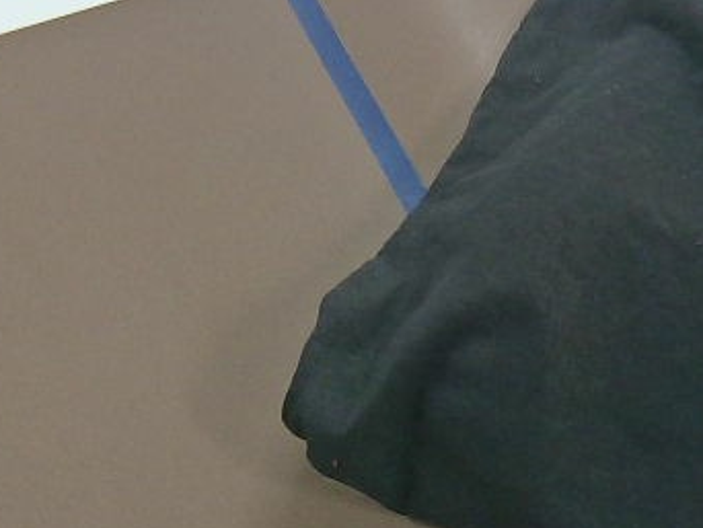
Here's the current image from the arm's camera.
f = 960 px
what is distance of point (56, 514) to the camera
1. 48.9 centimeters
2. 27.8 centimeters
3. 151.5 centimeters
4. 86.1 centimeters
2.

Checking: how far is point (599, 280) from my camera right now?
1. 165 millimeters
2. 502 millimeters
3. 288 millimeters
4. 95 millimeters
3.

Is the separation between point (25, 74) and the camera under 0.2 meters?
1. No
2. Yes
1.

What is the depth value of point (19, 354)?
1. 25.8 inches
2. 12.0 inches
2.

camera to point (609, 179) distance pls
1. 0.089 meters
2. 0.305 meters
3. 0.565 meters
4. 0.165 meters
2.

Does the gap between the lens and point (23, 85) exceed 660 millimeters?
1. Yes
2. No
2.

